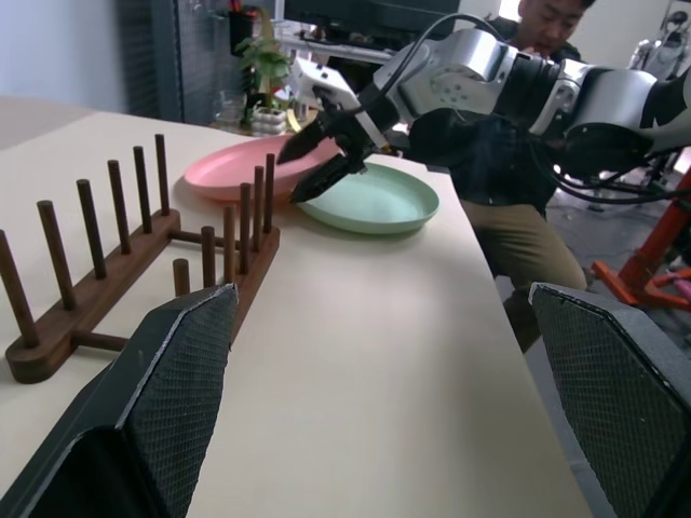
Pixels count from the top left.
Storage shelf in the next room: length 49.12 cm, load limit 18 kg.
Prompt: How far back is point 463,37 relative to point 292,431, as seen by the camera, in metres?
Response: 0.126 metres

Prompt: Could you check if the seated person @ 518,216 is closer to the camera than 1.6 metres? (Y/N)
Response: Y

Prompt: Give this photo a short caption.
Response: A robot arm reaches toward two colourful plates beside a wooden peg rack.

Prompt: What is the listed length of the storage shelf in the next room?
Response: 49.12 cm

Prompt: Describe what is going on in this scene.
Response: A robot arm reaches over a pale table where a pink plate and a green plate lie near a dark wooden rack with upright pegs. The dark jaws of another gripper frame the view at the bottom. A person in dark clothing and tan trousers is behind the arm, with a plant and a monitor in the background.

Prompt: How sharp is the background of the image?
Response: Somewhat soft and blurry

